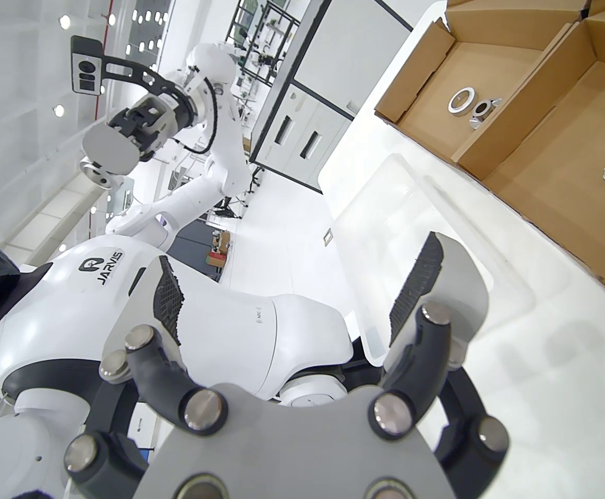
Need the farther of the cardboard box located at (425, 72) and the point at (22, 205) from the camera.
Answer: the point at (22, 205)
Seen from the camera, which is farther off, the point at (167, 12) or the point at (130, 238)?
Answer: I'd go with the point at (167, 12).
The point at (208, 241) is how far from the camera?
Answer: 518 cm or so.
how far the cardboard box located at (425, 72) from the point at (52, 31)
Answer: I'd say 576 cm.
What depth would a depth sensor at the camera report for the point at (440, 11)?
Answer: About 57 cm from the camera.
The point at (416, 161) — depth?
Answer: About 51 cm from the camera.
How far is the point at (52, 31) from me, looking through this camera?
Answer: Around 327 cm.
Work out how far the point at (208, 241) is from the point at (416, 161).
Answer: It comes to 518 cm.
